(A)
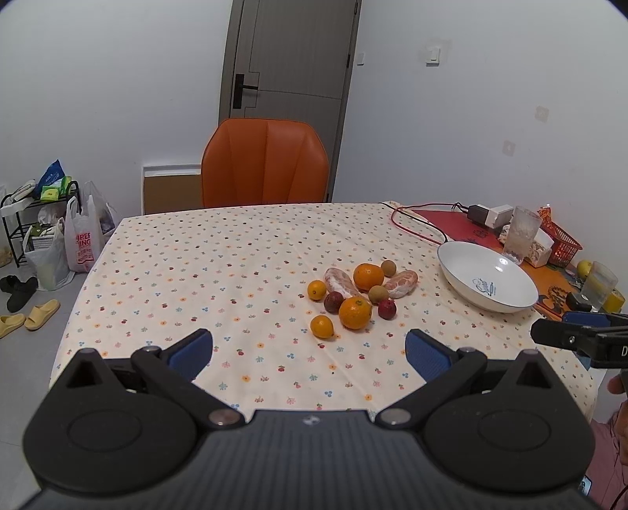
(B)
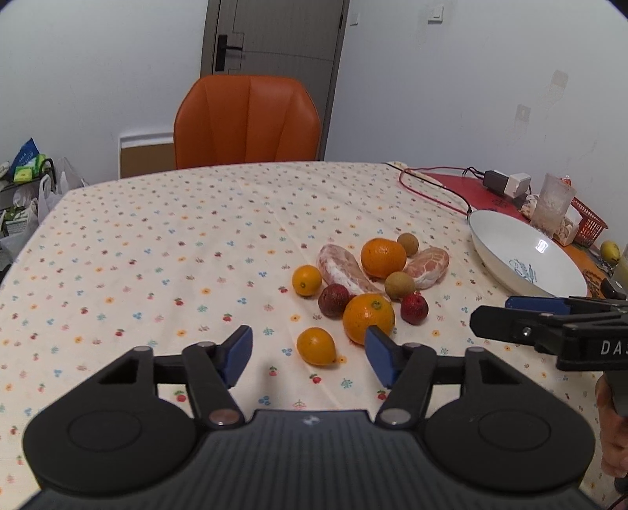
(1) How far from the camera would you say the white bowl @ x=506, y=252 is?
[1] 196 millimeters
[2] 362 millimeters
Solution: [2]
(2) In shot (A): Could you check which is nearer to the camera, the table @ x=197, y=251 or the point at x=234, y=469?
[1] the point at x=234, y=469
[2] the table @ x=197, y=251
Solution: [1]
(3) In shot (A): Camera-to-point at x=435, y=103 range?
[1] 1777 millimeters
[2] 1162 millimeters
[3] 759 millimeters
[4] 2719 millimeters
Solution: [2]
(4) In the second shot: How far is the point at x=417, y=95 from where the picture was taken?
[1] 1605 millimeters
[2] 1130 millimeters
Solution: [2]
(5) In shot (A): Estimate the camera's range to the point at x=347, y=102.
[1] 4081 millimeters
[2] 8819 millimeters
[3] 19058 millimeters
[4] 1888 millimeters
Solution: [4]
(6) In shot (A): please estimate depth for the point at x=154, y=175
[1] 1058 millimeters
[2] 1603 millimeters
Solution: [2]
